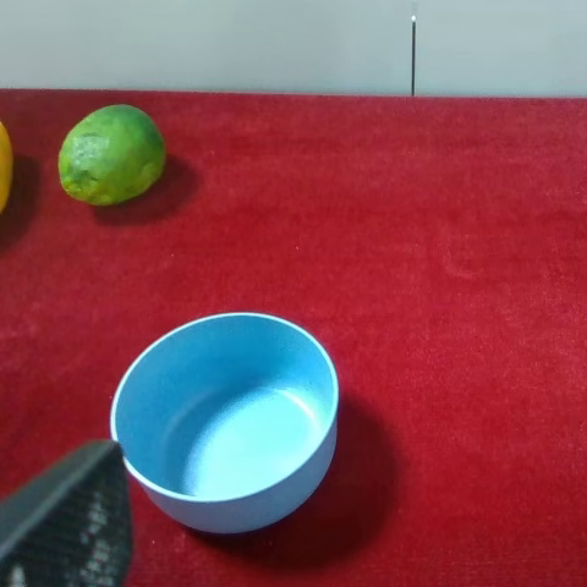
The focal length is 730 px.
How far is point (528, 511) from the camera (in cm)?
39.8
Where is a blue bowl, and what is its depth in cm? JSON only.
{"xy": [224, 410], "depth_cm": 43.5}
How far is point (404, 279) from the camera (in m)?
0.513
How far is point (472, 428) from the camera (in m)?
0.432
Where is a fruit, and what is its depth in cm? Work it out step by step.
Location: (113, 153)
Opposite edges: (59, 181), (158, 132)
Apparent size = √((158 − 59)² + (181 − 132)²) = 110 px
Real size ≈ 7.9 cm
Depth = focal length × real size ÷ apparent size = 730 × 7.9 ÷ 110 = 52.4 cm
